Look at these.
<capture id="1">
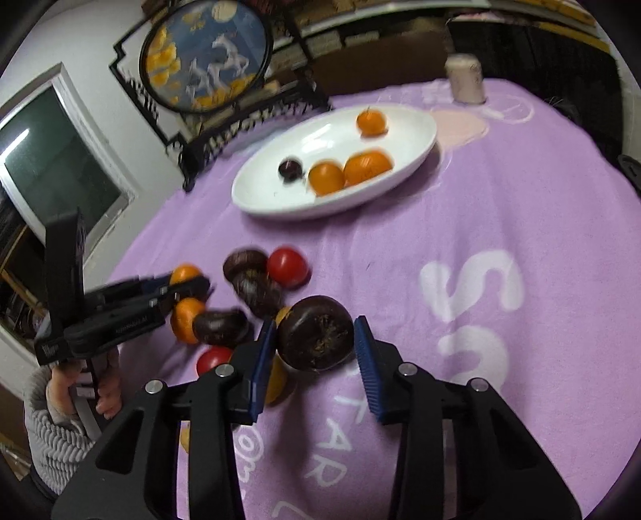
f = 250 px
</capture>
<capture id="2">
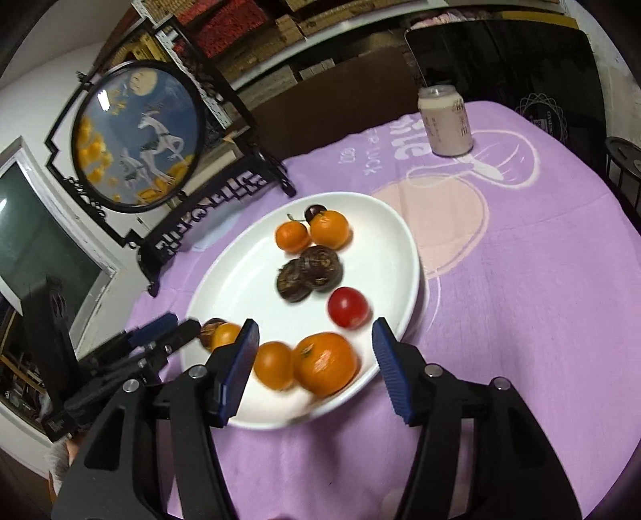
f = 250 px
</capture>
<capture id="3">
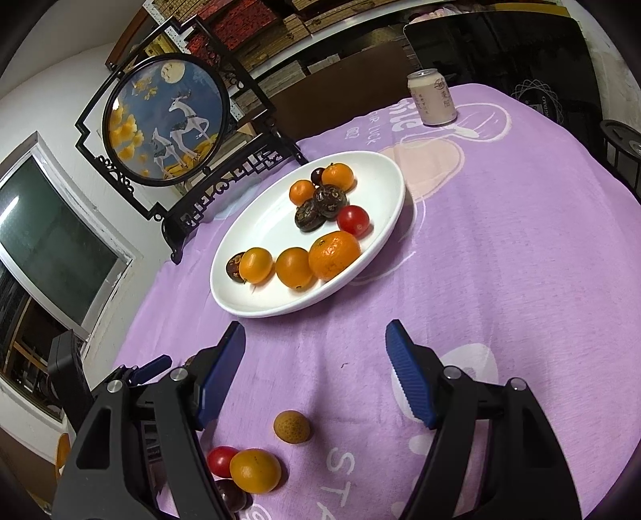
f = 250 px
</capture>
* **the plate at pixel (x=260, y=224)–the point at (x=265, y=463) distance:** 31.3 cm.
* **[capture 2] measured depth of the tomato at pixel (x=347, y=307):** 17.2 cm.
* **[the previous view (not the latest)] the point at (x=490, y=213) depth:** 18.8 cm.
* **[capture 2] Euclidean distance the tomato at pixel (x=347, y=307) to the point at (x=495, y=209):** 17.1 cm.
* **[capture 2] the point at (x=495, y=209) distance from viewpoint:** 18.7 cm.
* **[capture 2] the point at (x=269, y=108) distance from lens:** 93.9 cm.
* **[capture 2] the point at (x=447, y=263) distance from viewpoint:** 18.5 cm.
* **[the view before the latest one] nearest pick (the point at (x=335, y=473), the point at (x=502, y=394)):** The point at (x=502, y=394).
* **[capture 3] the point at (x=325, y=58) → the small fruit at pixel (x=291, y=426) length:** 126.7 cm.
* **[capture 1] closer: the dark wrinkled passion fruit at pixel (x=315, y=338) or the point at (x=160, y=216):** The dark wrinkled passion fruit at pixel (x=315, y=338).
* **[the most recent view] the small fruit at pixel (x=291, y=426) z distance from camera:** 13.6 cm.
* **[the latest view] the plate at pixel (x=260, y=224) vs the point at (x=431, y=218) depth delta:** 15.3 cm.
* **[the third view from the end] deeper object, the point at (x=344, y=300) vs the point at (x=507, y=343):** The point at (x=344, y=300).
